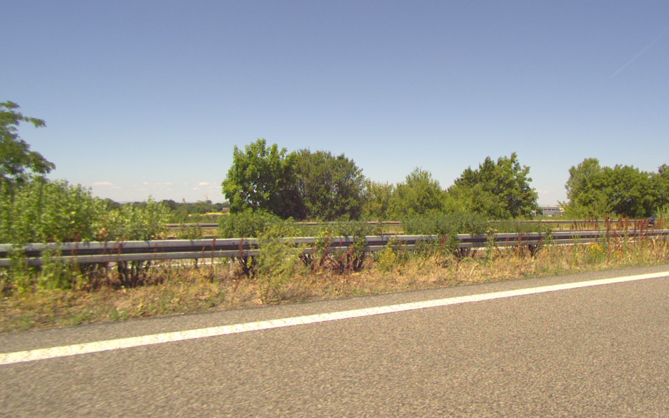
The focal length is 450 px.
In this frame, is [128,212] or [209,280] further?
[128,212]

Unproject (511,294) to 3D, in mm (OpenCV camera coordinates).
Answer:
(2763, 1283, 6883)

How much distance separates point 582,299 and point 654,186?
6540 cm

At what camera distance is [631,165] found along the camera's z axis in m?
57.8

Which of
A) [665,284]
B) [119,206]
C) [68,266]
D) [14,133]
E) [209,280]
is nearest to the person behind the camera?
[68,266]

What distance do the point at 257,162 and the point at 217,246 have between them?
86.6 feet

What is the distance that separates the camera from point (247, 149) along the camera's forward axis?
3162 centimetres

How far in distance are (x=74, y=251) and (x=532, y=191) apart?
1898 inches

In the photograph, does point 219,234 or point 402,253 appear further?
point 402,253

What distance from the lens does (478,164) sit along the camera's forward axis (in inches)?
1869

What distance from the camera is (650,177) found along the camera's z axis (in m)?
58.1

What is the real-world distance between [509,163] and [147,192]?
1799 inches

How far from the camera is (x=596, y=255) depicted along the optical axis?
1072 cm

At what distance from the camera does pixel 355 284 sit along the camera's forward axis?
24.3ft

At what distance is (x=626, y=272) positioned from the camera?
29.8 feet

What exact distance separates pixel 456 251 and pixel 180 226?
6311 mm

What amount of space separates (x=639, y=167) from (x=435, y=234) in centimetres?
6463

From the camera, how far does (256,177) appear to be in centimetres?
3224

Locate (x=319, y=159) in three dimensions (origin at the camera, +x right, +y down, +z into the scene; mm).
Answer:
(-1163, -3888, 36135)

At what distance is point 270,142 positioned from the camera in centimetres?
3357

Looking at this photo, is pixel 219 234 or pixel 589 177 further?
pixel 589 177

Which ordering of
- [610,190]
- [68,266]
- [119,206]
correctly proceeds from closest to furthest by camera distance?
[68,266]
[119,206]
[610,190]

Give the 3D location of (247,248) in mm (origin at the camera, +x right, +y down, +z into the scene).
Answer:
(-1274, 549, 6596)
